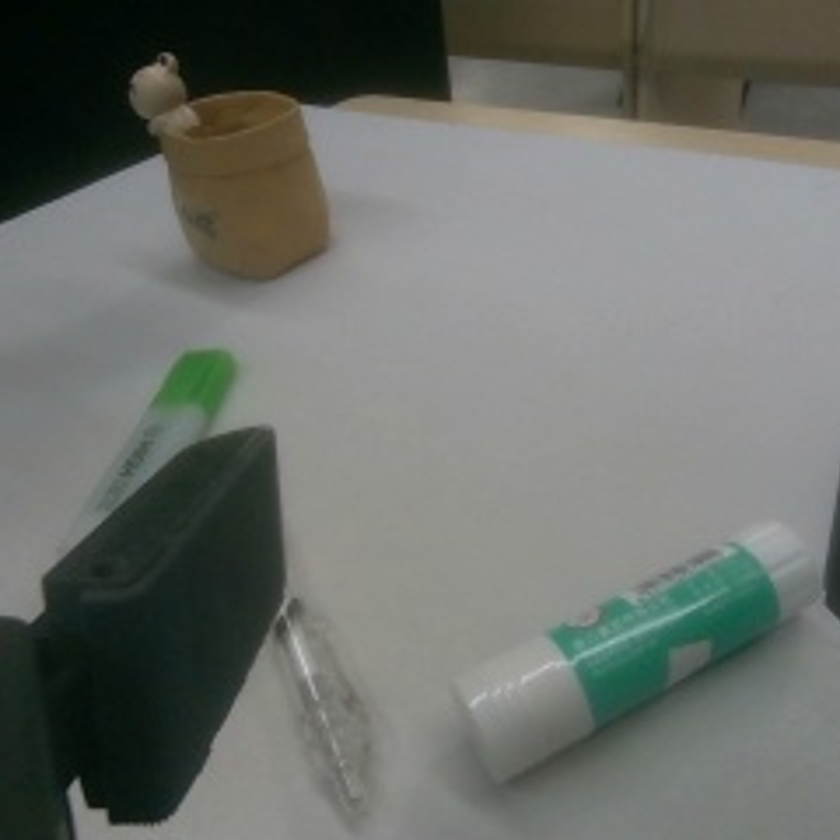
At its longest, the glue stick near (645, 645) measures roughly 4in.
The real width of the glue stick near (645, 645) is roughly 1in.
